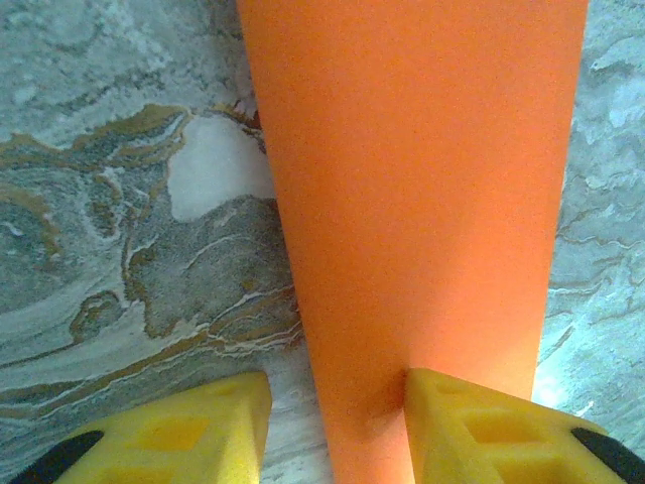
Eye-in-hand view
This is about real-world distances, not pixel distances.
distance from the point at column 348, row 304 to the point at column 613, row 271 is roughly 13 centimeters
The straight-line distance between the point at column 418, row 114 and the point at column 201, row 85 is 4 centimeters.
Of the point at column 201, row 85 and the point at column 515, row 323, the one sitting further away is the point at column 515, row 323.
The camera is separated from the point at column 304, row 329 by 9 centimeters.
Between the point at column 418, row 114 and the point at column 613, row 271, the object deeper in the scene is the point at column 613, row 271.
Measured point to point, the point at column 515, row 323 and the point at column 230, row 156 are 9 centimeters apart.
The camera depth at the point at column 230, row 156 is 7 centimeters.
